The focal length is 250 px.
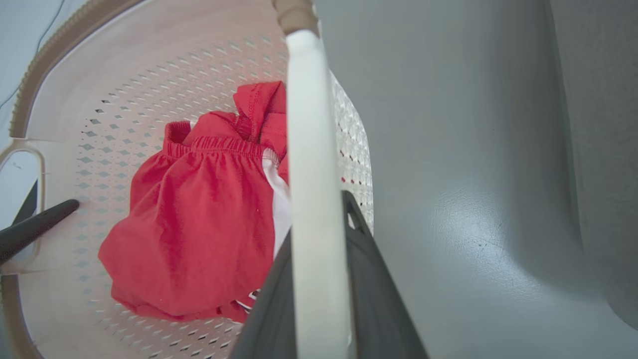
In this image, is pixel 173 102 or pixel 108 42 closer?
pixel 108 42

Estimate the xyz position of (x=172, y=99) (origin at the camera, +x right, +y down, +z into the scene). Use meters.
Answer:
(-0.115, -0.062, 0.189)

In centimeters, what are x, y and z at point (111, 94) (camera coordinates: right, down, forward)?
(-15.4, -6.2, 17.6)

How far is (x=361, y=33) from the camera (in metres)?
0.201

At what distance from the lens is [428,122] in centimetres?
18.1

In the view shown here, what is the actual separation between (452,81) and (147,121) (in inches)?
9.76

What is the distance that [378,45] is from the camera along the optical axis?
195 mm

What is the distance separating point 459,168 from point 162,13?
8.00 inches

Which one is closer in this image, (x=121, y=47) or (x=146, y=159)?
(x=121, y=47)

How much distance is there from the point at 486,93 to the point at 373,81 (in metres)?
0.083

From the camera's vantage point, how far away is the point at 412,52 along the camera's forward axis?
0.604ft

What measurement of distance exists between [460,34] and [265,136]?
0.522 feet

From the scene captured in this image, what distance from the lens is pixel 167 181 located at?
0.168 m

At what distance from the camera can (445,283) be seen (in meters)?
0.180

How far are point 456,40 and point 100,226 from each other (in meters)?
0.321

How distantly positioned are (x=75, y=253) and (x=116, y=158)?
0.085 meters

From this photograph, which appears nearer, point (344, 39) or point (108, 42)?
point (108, 42)

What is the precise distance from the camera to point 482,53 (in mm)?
174

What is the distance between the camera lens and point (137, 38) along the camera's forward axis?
0.130 m

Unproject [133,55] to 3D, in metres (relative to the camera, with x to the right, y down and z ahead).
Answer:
(-0.112, -0.074, 0.142)

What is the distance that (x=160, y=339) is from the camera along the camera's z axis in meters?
0.183
